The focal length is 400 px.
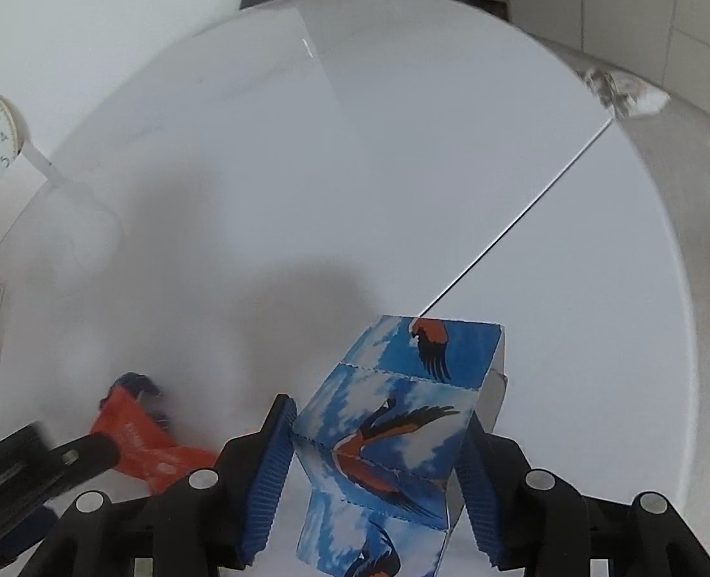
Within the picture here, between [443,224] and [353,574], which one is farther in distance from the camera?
[443,224]

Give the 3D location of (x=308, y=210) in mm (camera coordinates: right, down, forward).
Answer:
(-32, -53, 267)

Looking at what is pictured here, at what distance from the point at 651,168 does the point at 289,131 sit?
1.251 m

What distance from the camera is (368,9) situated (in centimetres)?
43.6

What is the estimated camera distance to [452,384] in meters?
0.106

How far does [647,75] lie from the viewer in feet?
3.686

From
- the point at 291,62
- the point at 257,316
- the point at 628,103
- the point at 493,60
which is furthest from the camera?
the point at 628,103

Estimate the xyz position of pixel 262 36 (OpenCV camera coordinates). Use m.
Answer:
(-0.140, -0.375, 0.494)

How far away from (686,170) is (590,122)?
1.208 m

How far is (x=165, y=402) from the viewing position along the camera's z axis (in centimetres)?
22.8

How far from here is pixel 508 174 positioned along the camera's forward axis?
0.231m

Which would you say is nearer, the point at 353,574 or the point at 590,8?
the point at 353,574

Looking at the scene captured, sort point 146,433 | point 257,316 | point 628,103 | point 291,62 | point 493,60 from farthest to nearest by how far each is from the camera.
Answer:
point 628,103 → point 291,62 → point 493,60 → point 257,316 → point 146,433

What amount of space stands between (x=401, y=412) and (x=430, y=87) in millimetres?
287

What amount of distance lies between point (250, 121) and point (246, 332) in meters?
0.232

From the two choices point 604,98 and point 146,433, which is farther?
point 604,98

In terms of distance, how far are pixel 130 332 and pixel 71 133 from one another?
2.124 feet

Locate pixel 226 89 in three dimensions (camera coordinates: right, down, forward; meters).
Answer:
(-0.158, -0.244, 0.425)

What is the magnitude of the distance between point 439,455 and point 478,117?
25.3cm

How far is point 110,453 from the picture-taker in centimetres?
16.7

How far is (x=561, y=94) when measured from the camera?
0.255 metres

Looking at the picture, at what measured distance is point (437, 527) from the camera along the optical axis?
9.7 cm

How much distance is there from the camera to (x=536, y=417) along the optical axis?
16.0cm
